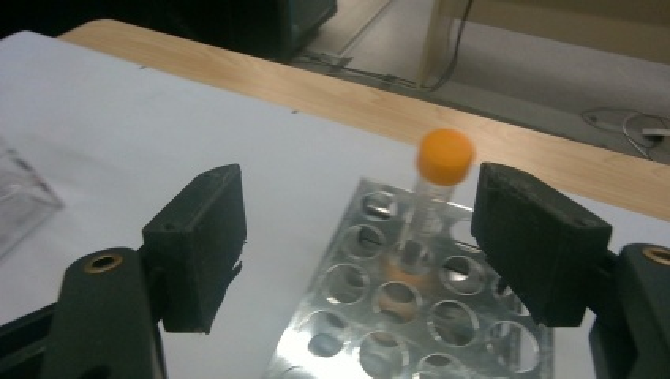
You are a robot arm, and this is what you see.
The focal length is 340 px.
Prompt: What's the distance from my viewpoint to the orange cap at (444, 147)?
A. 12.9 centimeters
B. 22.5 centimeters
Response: A.

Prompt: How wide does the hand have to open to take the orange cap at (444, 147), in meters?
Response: 0.020 meters

